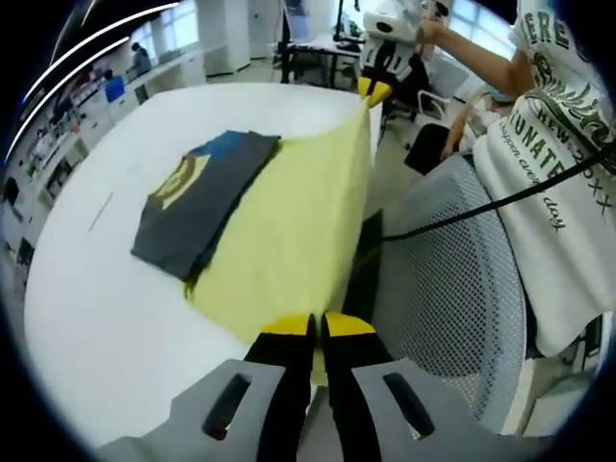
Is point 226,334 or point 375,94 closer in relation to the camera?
point 226,334

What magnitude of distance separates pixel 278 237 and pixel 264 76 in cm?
342.6

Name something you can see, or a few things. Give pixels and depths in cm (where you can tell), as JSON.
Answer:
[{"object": "folded dark shirt", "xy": [197, 197], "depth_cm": 30.5}, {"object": "worktop", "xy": [87, 319]}]

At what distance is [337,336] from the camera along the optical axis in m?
0.085

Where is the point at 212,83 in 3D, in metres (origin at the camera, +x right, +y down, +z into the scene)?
(-1.807, -2.500, 2.554)

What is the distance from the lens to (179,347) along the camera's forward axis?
186 mm

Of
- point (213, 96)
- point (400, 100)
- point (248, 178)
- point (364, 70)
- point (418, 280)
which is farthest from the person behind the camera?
point (400, 100)

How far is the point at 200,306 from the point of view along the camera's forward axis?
0.718 feet

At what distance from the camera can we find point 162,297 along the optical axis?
0.218m

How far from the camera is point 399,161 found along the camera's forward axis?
1.534 metres

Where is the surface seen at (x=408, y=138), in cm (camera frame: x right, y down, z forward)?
(85.7, -82.4, 162.9)

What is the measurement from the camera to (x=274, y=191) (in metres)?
0.299

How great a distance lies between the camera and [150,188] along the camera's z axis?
0.322 metres

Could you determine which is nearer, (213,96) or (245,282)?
(245,282)

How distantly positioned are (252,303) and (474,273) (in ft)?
0.741

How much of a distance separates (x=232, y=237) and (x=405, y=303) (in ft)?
0.764

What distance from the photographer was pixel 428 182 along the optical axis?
7.88 inches

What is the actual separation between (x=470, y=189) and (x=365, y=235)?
0.178m
